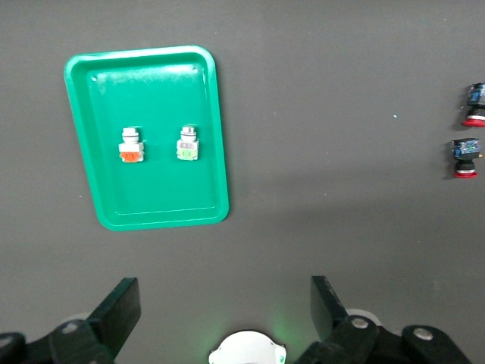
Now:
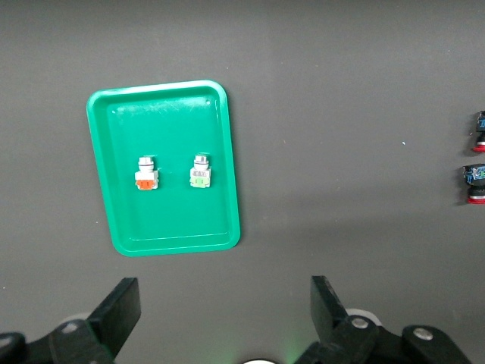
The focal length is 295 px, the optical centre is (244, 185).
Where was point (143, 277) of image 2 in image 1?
[130, 251]
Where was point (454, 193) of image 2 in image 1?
[442, 168]
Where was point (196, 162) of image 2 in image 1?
[183, 134]
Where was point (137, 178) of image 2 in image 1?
[121, 150]
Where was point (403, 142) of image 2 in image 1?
[394, 116]
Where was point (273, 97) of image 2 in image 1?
[263, 66]
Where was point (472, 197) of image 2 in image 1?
[459, 171]
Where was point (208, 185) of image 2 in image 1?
[195, 157]
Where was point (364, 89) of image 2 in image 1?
[358, 59]
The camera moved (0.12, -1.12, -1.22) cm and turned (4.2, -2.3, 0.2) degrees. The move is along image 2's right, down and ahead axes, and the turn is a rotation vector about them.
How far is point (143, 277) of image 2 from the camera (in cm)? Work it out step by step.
In image 1: (130, 251)
Lens distortion: small
With the camera's turn undone = (130, 251) rotated by (-4.2, 2.3, -0.2) degrees = (142, 273)
Disparity in y = 273 - 277 = -4 px, too small to triangulate
Estimated depth ≈ 64.6 cm
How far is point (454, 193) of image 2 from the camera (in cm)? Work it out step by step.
In image 1: (442, 168)
Lens distortion: small
With the camera's turn undone = (442, 168) rotated by (-4.2, 2.3, -0.2) degrees = (459, 189)
Disparity in x = 459 - 454 = 5 px, too small to triangulate
Estimated depth ≈ 59.3 cm
